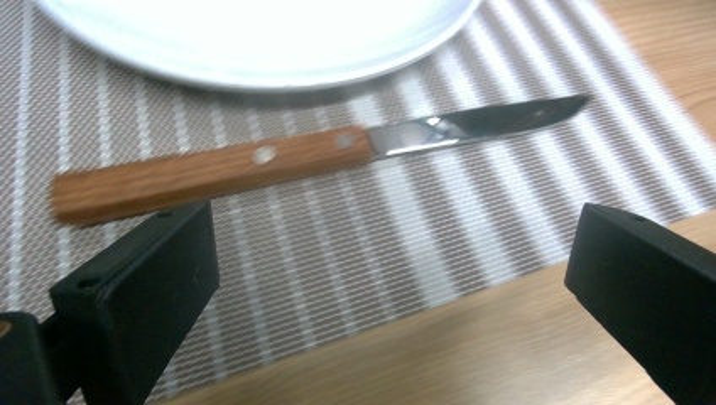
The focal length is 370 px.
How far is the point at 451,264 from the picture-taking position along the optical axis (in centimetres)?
12.1

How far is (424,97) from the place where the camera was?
15.1 cm

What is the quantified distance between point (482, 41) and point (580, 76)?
0.05 metres

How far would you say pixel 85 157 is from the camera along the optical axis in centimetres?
12.2

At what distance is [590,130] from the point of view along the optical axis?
154 millimetres

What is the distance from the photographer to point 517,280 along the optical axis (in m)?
0.12

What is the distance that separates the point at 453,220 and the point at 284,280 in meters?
0.06

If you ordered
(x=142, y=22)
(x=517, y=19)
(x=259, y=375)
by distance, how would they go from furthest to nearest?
(x=517, y=19), (x=142, y=22), (x=259, y=375)

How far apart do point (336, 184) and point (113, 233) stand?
2.83 inches

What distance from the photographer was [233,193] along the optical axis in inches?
4.81

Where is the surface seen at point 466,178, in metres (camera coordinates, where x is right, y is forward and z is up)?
(0.041, 0.136, 0.009)

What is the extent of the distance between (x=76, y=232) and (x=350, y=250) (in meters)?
0.08

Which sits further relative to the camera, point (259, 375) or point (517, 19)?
point (517, 19)

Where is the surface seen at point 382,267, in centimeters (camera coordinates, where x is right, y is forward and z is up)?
(0.8, 11.7, -2.1)

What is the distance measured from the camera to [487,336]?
112 millimetres

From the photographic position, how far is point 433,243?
12.3cm

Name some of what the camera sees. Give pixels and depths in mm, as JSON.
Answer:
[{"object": "knife", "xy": [320, 152], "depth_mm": 120}]

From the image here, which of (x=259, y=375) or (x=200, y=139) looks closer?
(x=259, y=375)
